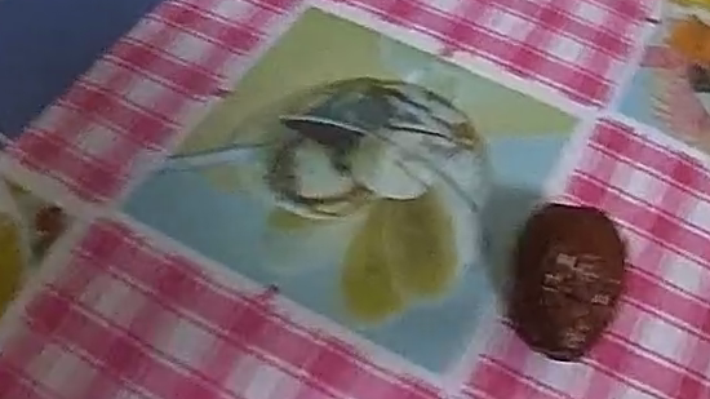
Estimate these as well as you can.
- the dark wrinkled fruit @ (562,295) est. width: 0.030 m
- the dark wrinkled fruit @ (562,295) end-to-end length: 0.043 m
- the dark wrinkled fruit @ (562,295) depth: 0.213 m
